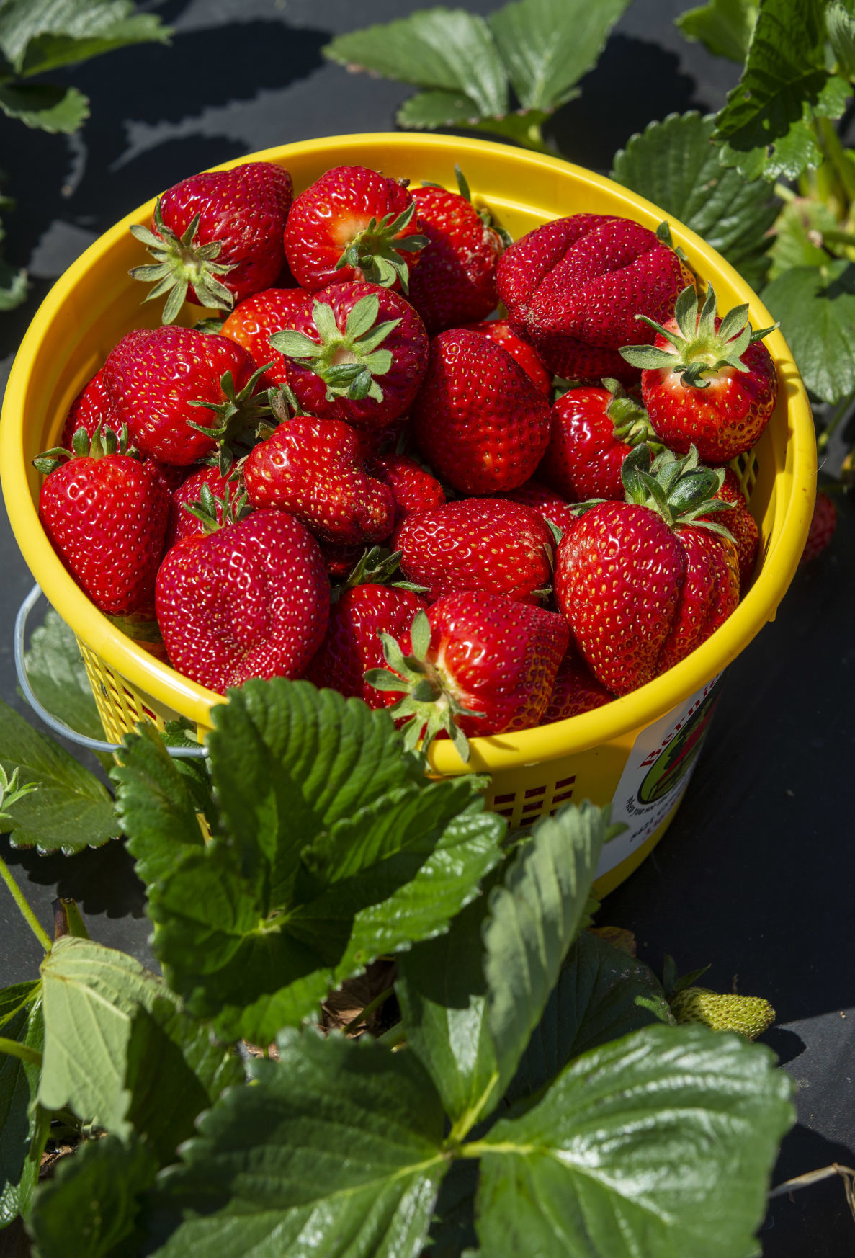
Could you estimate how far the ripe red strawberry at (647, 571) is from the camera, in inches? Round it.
Looks like 14 in.
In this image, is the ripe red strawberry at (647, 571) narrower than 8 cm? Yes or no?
yes
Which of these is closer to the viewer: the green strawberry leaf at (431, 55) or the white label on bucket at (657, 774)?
Looks like the white label on bucket.
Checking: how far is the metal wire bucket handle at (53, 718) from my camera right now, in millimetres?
The metal wire bucket handle at (53, 718) sits about 423 mm away.
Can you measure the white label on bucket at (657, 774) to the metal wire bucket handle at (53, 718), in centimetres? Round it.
I'd say 15 cm.
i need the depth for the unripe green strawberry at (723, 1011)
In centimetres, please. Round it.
40 cm, roughly.
